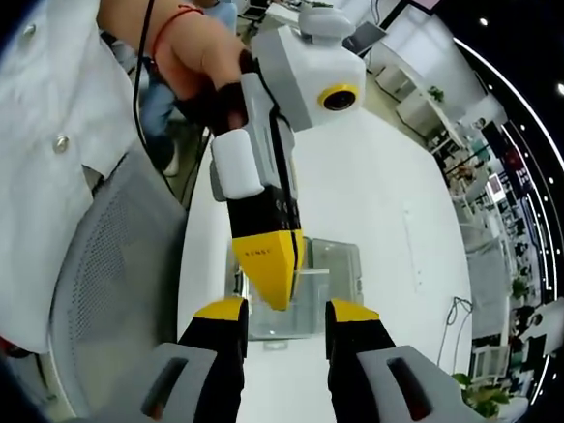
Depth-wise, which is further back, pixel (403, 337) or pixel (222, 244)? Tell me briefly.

Probably pixel (403, 337).

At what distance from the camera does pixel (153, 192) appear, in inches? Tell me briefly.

It's 8.7 inches away.

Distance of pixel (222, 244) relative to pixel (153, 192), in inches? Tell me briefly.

About 5.4 inches.

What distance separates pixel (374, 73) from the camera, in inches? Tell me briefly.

Pixel (374, 73) sits about 147.8 inches away.

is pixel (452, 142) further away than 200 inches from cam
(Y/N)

N

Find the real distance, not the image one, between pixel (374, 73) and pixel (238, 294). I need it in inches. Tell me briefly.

213.7 inches or so.

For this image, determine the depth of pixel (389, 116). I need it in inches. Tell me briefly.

113.9 inches from the camera.

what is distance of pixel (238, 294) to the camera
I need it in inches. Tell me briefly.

Its depth is about 9.9 inches.

